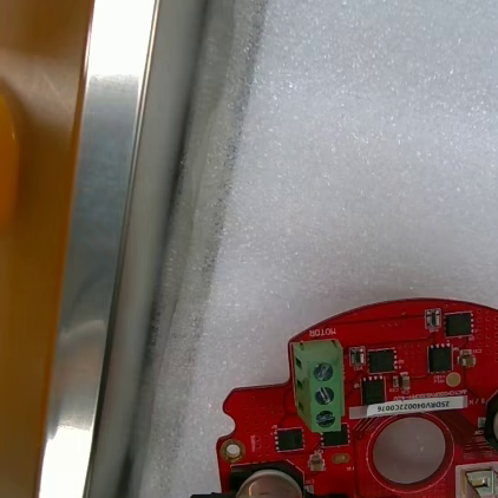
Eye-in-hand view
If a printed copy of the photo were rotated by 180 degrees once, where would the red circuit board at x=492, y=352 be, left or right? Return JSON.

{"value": "left"}

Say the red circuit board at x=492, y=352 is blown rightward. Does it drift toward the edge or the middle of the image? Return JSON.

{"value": "the edge"}

